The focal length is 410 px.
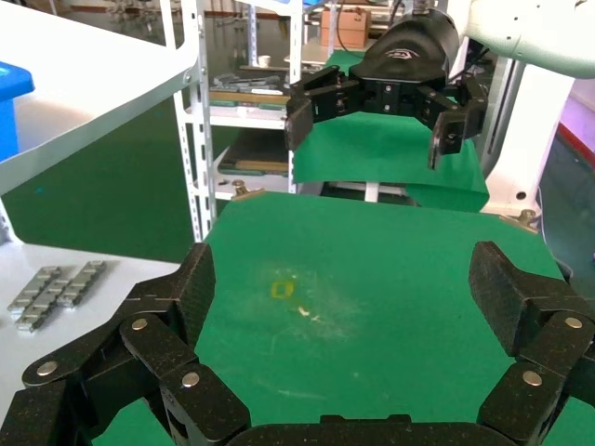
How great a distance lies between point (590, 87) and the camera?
3.446m

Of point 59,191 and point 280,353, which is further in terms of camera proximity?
point 59,191

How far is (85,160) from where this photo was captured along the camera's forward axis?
2.870m

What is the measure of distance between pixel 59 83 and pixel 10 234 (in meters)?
0.519

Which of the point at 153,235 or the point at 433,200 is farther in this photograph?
the point at 153,235

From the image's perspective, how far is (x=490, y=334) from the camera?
21.08 inches

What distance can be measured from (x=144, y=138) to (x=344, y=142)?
7.362 ft

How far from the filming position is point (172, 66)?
572mm

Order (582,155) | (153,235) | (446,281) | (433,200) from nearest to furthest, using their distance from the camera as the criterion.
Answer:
(446,281)
(433,200)
(153,235)
(582,155)

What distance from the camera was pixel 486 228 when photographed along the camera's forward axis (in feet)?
2.437

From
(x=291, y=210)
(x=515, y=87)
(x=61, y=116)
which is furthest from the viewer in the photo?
(x=515, y=87)

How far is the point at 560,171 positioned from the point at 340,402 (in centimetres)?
345.9

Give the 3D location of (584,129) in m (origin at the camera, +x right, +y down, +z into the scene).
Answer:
(2.510, -0.819, 3.430)

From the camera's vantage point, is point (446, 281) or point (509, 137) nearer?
point (446, 281)

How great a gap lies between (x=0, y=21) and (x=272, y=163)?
1.342 m

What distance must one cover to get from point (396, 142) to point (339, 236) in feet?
2.740

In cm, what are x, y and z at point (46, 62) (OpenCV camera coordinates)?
(-33.3, -21.2, 54.6)

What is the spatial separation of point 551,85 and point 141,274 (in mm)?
1837

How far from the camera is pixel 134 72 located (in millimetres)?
553

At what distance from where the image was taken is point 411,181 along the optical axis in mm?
1471

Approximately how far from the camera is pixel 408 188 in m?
1.518

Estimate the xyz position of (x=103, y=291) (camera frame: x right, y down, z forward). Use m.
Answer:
(-0.362, 0.128, 0.765)

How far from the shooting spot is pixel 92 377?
0.098 metres
